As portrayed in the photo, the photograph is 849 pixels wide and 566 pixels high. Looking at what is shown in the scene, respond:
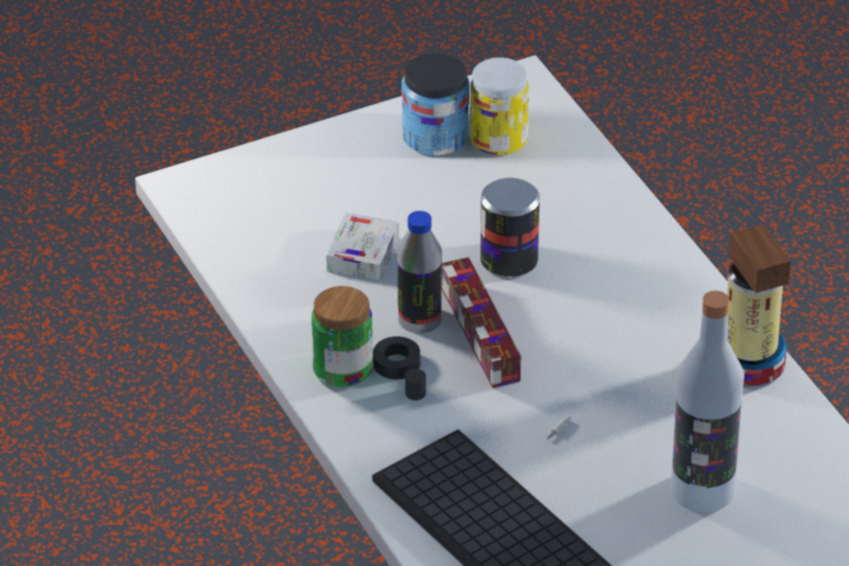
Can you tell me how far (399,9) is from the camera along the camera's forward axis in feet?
20.019

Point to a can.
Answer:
(509, 227)

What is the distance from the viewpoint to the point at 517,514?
423.1 centimetres

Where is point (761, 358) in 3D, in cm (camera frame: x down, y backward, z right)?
(9.2, -439.3, 41.0)

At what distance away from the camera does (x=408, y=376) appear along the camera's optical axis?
172.72 inches

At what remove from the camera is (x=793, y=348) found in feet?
17.911

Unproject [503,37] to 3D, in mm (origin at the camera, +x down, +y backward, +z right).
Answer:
(-410, -6042, 132)

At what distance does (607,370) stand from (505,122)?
0.434 metres

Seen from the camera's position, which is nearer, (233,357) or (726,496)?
(726,496)

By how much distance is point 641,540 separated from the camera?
13.836 feet

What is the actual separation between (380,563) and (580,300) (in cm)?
74.0

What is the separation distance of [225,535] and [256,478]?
0.407 feet

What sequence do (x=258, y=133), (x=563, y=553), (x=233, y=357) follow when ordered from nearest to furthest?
1. (x=563, y=553)
2. (x=233, y=357)
3. (x=258, y=133)

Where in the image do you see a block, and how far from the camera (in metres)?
[759, 258], 4.300 metres

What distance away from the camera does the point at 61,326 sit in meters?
5.498

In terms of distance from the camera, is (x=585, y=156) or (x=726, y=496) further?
(x=585, y=156)

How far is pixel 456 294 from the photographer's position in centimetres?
448.2

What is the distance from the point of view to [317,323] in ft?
14.327

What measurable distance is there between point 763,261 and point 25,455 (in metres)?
1.425
